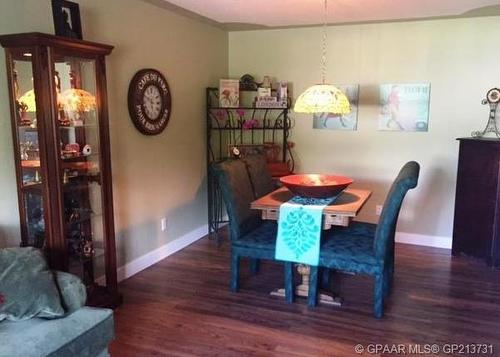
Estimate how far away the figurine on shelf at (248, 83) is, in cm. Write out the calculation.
Endpoints: (239, 84), (259, 84)
True size ≈ 22.4 cm
Apparent size = 259 − 239 = 20 px
Focal length ≈ 440 px
Depth = focal length × true size / apparent size = 440 × 22.4 / 20 = 492.8 cm
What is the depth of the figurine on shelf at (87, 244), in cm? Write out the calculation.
Endpoints: (83, 234), (89, 257)
True size ≈ 16.7 cm
Apparent size = √((89 − 83)² + (257 − 234)²) = 24 px
Depth = focal length × true size / apparent size = 440 × 16.7 / 24 = 306.2 cm
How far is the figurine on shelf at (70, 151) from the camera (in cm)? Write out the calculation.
Endpoints: (61, 151), (80, 151)
True size ≈ 12.4 cm
Apparent size = 80 − 61 = 19 px
Depth = focal length × true size / apparent size = 440 × 12.4 / 19 = 287.2 cm
